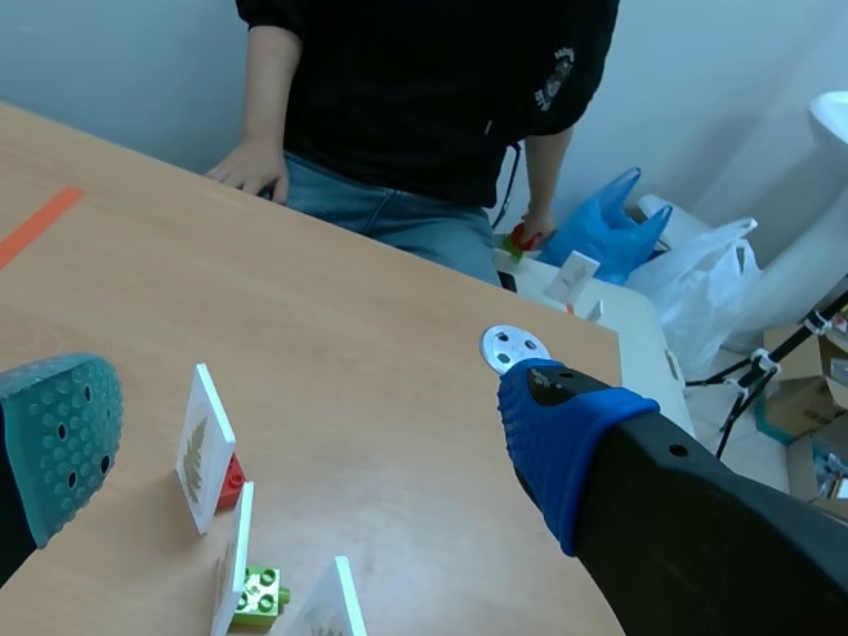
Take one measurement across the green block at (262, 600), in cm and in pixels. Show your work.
Real size ≈ 3.6 cm
Edges: (256, 626), (271, 568)
Size in pixels = √((271 - 256)² + (626 - 568)²) = 60 px
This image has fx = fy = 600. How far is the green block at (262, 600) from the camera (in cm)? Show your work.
Depth = focal length · real size / size in pixels = 600 · 3.6 / 60 = 36.0 cm
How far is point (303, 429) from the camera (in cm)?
49.3
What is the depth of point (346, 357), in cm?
56.1
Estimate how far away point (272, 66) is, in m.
0.864
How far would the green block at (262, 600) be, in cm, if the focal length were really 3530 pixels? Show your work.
Depth = focal length · real size / size in pixels = 3530 · 3.6 / 60 = 211.8 cm
